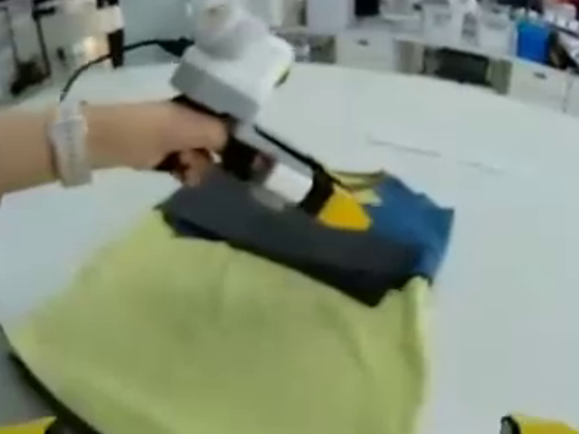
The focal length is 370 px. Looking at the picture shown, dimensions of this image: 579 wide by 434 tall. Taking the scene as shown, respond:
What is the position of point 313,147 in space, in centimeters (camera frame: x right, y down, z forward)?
(3.9, -11.5, 60.9)

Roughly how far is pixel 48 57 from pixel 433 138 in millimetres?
6703

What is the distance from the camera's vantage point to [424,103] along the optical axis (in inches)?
32.84

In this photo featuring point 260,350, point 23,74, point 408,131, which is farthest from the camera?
point 23,74

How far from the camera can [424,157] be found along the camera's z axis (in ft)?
1.877

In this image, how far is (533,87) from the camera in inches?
73.99

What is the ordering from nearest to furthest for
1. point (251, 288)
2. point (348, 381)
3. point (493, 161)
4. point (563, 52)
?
point (348, 381), point (251, 288), point (493, 161), point (563, 52)

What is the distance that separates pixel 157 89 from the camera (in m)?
1.079

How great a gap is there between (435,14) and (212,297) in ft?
7.939

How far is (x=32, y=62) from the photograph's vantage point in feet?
15.886

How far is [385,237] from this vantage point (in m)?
0.392

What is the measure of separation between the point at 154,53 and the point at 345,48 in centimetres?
158.9

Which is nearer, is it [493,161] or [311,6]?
[493,161]

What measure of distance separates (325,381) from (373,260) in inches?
5.63

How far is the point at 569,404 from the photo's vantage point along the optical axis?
0.210 metres

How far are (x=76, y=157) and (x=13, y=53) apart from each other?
666.9cm

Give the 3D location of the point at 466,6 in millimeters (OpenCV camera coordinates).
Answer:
(2713, -3342, 4669)

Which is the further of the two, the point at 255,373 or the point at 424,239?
the point at 424,239

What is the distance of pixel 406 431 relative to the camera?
8.41 inches

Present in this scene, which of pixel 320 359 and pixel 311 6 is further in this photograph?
pixel 311 6

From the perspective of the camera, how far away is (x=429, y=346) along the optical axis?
27.1cm

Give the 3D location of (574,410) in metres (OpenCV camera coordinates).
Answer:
(0.232, 0.145, 0.205)

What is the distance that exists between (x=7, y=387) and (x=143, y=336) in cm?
14.6
